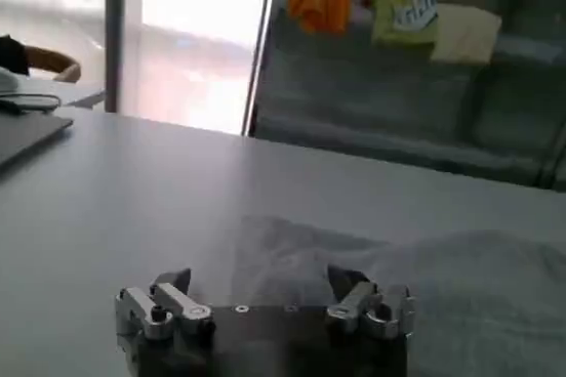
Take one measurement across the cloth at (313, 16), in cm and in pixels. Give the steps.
Real span: about 16.8 cm
Edges: (291, 16), (349, 16)
Apparent span = 349 - 291 = 58 px
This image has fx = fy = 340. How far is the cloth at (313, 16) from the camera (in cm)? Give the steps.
Depth = focal length * real span / apparent span = 340 * 16.8 / 58 = 98.5 cm
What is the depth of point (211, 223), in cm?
30.3
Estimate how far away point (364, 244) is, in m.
0.304
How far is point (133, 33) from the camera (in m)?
1.586
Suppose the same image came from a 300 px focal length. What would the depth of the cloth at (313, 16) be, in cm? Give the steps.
Depth = focal length * real span / apparent span = 300 * 16.8 / 58 = 86.9 cm
